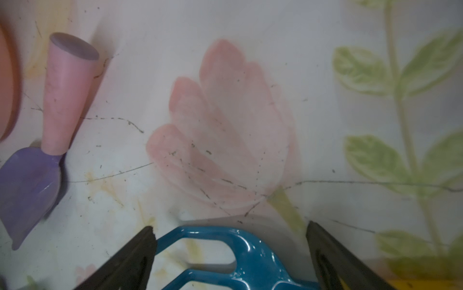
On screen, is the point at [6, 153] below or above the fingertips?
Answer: above
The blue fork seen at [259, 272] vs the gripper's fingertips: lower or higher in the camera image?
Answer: lower
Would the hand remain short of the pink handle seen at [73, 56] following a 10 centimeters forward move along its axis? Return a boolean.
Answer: false
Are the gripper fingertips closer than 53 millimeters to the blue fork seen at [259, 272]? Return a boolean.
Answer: true
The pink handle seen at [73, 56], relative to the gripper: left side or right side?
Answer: left
